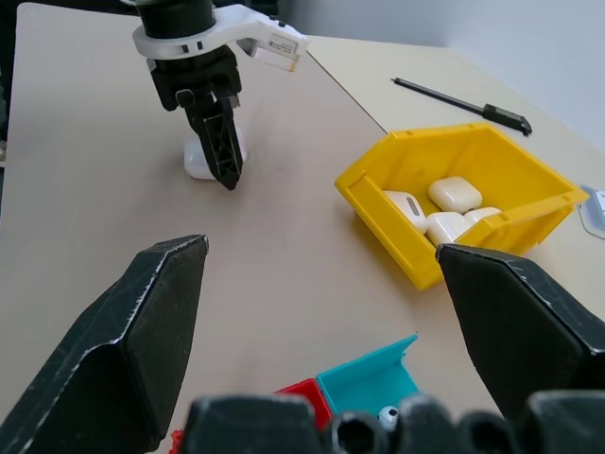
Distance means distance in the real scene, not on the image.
range the spot at [110, 201] to the spot at [364, 225]:
21.1cm
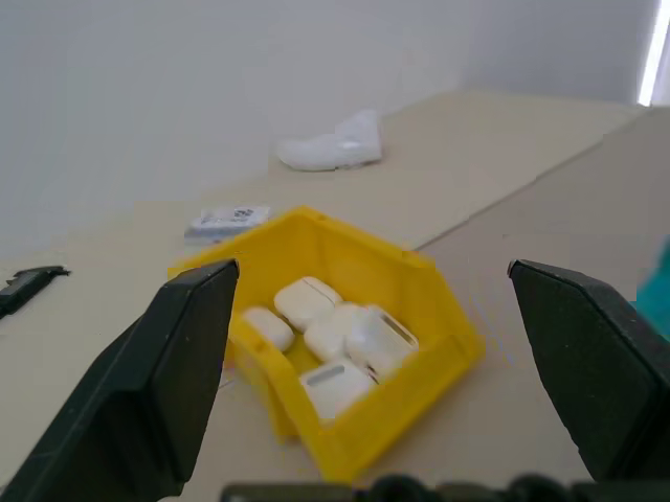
range the spot at [422, 291] to the spot at [553, 304]:
17.0cm
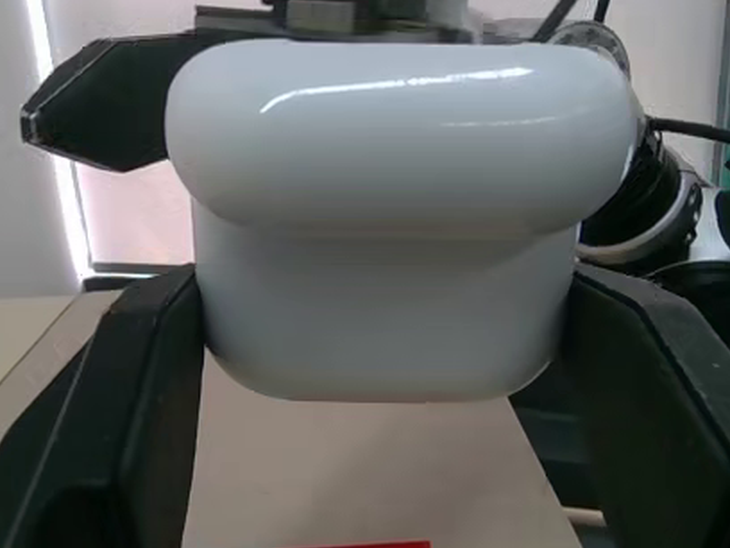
range the spot at [689, 240] to the spot at [562, 160]:
29.9cm
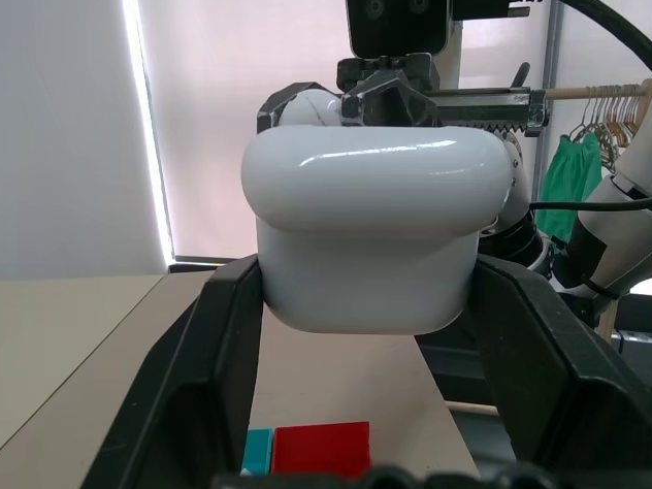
range the spot at [524, 213] to the spot at [420, 64]:
16.8cm
